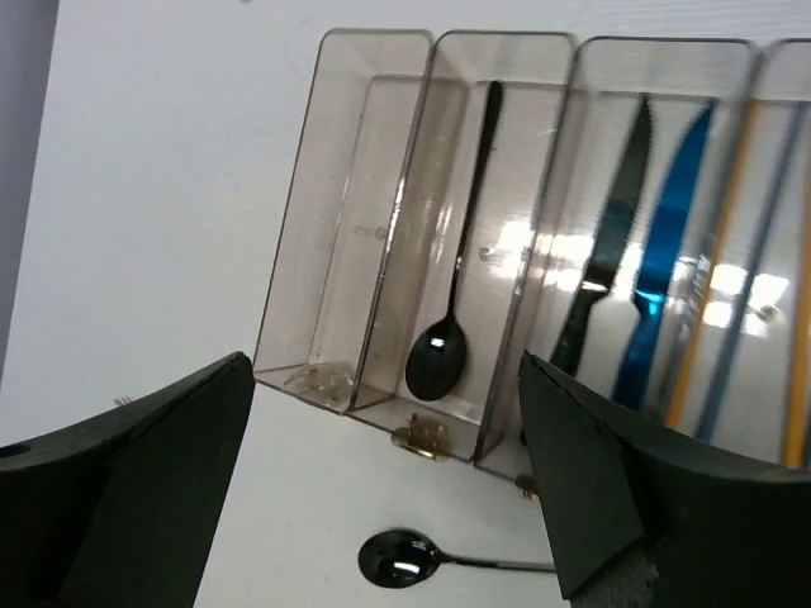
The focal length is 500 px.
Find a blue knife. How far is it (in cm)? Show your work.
Position in the image: (672, 214)
Edges: (645, 249), (675, 257)
Span in the image = √((675 - 645)² + (257 - 249)²) = 31 px
Actual span ≈ 1.7 cm
Depth = focal length × actual span / span in the image = 500 × 1.7 / 31 = 27.4 cm
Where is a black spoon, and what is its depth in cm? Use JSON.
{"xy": [435, 366], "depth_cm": 31.8}
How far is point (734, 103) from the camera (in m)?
0.269
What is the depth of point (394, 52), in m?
0.325
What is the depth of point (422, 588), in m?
0.339
